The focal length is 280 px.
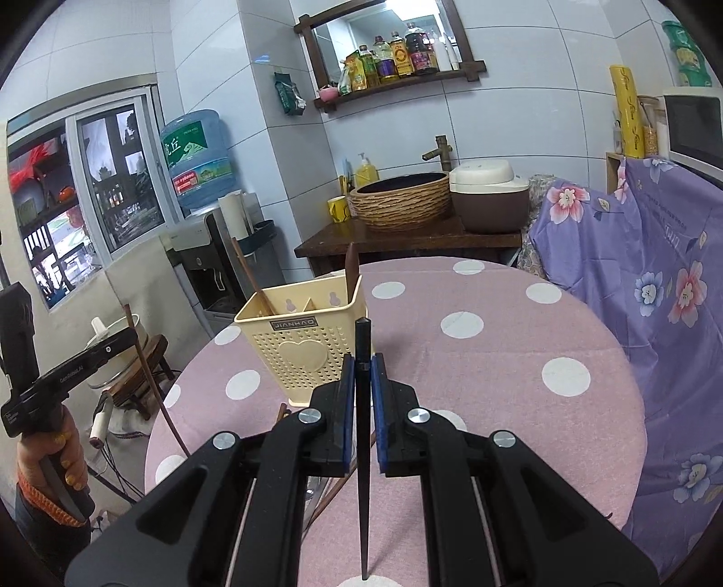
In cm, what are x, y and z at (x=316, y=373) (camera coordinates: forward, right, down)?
(31.7, -5.4, 9.7)

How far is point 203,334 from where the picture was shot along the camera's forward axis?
1.16m

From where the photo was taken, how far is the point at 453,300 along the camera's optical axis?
49.2 cm

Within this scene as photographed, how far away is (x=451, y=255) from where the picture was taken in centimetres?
82.6

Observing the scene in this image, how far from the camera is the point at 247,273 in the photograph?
1.096 ft

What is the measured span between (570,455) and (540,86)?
4.005 feet

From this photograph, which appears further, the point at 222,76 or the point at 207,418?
the point at 222,76

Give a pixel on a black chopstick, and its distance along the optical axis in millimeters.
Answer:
(363, 337), 118 millimeters

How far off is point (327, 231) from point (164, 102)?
1.07 metres

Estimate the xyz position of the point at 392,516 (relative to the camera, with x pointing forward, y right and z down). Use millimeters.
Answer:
(199, 29, 215)

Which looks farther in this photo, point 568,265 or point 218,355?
point 568,265

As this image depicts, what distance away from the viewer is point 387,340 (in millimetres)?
442

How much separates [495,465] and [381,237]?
868 mm

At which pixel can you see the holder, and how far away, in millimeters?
(303, 343), 289 millimeters

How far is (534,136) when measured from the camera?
841 mm

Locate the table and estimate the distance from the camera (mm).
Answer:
[497, 361], 338 mm

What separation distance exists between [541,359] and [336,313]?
281 millimetres

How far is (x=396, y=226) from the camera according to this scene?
2.900 feet

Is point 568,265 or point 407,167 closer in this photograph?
point 568,265

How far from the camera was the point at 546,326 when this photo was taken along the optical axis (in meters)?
0.36
